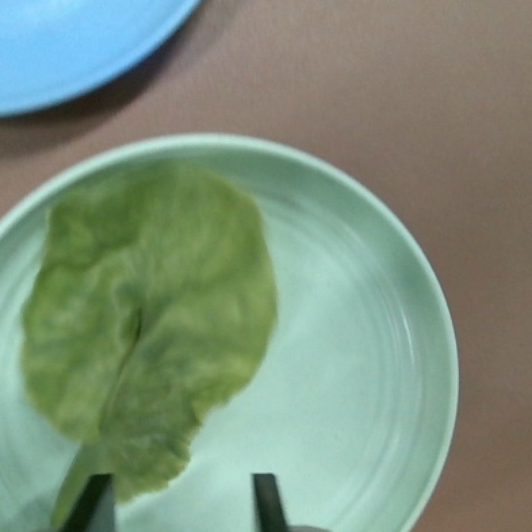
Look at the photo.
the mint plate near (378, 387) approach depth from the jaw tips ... 57 mm
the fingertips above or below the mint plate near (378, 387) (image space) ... below
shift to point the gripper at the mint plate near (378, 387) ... right: 79 mm, up: 19 mm
